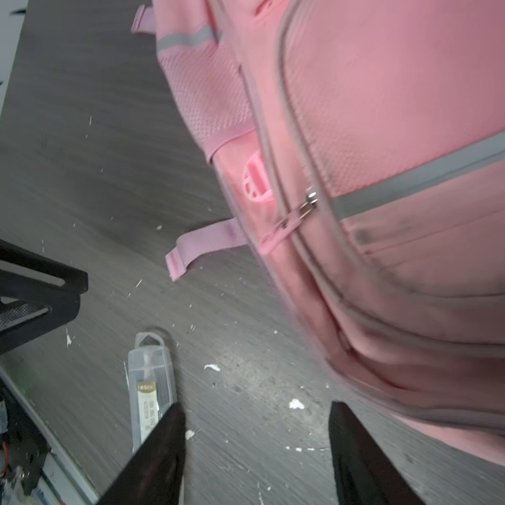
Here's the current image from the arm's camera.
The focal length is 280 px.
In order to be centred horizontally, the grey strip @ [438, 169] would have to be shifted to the left.
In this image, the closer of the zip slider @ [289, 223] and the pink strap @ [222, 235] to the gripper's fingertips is the zip slider.
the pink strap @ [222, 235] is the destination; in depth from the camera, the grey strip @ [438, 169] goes farther
